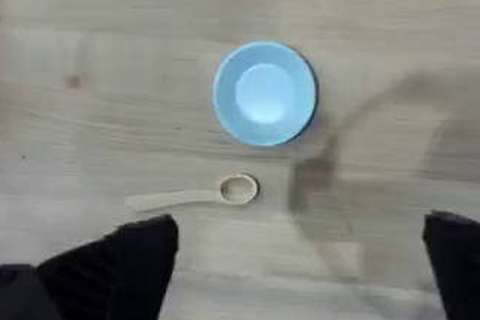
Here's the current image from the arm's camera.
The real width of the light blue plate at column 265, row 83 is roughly 7.9 centimeters.
